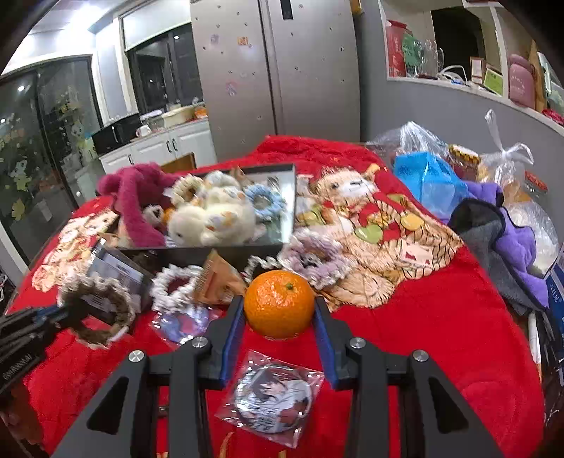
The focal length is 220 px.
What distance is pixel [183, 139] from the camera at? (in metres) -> Approx. 1.488 m.
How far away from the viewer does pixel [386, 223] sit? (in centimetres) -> Approx. 25.4 cm.
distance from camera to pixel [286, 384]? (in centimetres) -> Approx. 13.4 cm.
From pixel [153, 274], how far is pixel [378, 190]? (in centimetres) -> Approx. 31.6 cm.
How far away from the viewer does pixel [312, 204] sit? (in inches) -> Approx. 12.4 in.
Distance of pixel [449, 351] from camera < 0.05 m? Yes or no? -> No.
